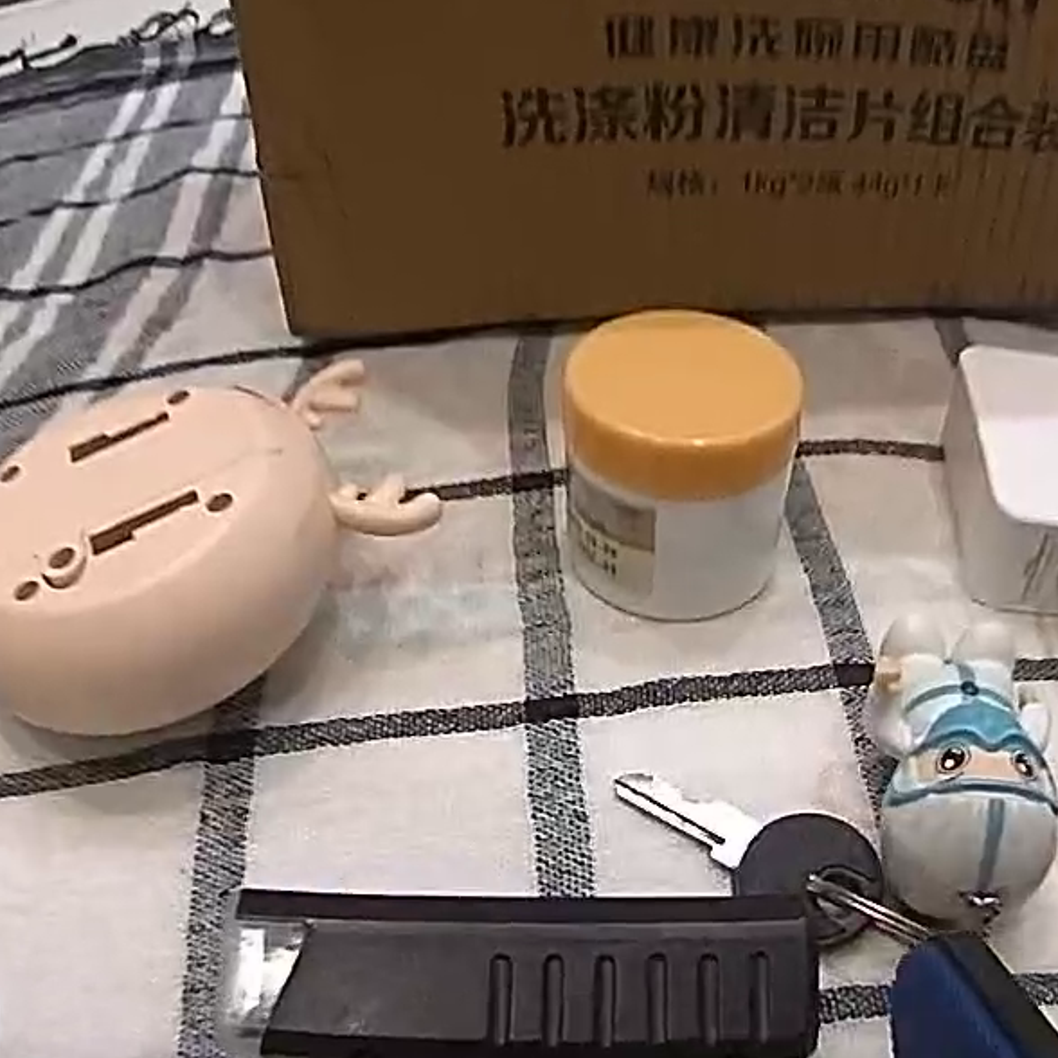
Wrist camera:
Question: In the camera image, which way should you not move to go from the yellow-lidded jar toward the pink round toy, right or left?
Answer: right

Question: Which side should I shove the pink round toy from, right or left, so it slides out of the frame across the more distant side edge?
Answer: left

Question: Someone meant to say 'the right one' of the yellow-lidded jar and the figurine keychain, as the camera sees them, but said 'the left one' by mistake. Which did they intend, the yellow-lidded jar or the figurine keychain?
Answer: the figurine keychain

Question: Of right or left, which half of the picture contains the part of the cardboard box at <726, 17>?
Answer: right

